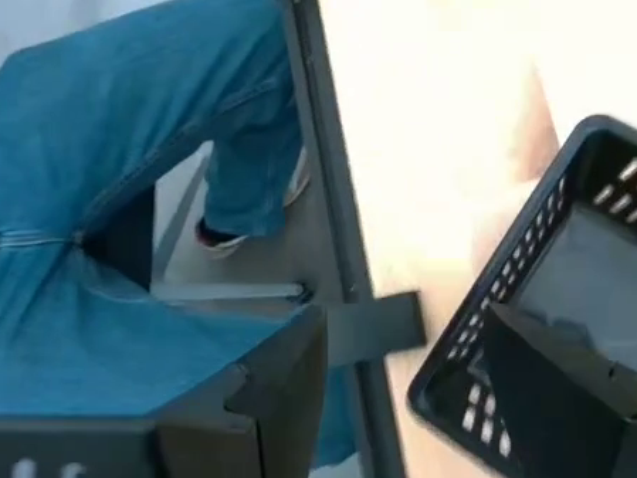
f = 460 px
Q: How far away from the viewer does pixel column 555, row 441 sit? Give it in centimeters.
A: 7.0 centimeters
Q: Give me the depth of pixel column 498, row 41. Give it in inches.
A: 7.9 inches
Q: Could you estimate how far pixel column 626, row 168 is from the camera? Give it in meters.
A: 0.142 meters
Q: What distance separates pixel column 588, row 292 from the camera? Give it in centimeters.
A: 17.9 centimeters
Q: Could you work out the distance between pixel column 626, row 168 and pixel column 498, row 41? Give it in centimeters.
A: 9.1 centimeters
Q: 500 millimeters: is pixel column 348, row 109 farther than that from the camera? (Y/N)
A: N
